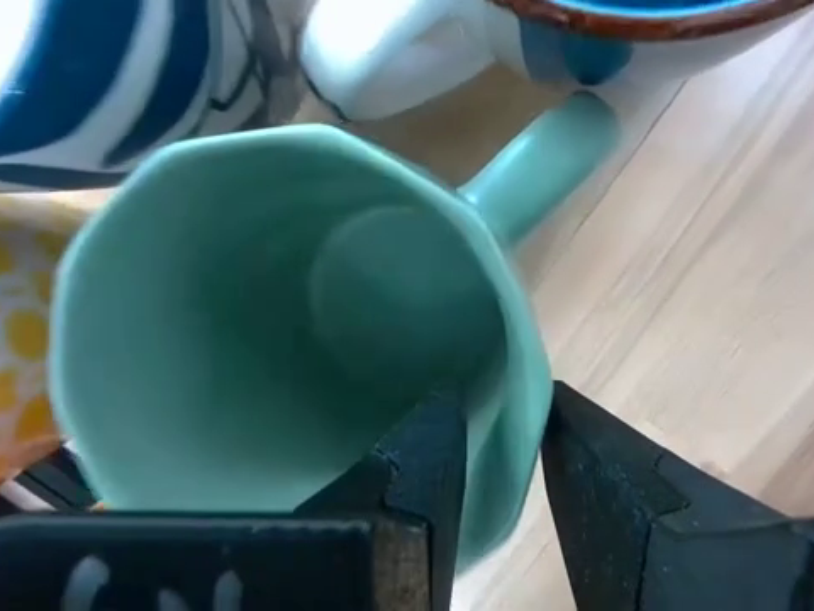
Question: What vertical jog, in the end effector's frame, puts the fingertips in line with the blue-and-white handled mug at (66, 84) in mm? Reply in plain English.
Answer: In the tool frame, the up-or-down offset from the tool line to the blue-and-white handled mug at (66, 84) is 60 mm up.

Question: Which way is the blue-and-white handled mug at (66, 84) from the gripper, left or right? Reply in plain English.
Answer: To line up with the blue-and-white handled mug at (66, 84), the gripper must shift left.

